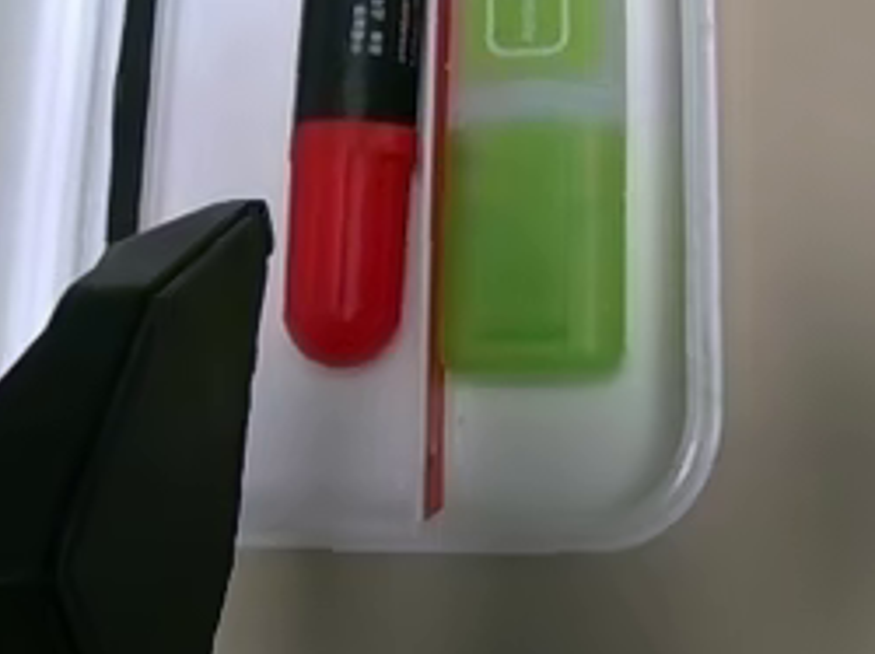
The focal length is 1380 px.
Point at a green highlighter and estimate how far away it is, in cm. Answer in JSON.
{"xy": [537, 96], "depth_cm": 18.9}
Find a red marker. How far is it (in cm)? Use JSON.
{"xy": [358, 96], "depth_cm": 19.0}
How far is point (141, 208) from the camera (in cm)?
20.2
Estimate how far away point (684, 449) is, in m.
0.186
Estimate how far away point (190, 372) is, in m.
0.102
